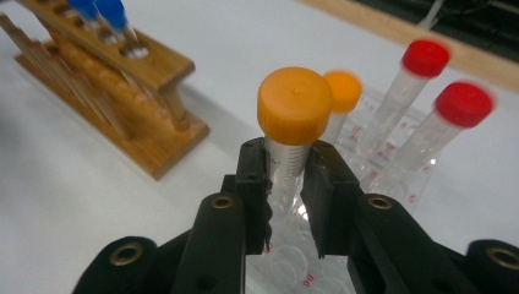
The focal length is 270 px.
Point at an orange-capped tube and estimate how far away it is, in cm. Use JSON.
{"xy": [344, 82], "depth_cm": 12.9}
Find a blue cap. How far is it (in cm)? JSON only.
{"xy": [115, 15], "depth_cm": 17.6}
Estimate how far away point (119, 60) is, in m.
0.192
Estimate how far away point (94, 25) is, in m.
0.201
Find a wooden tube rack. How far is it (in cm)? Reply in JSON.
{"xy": [118, 88], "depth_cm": 27.4}
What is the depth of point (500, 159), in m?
0.250
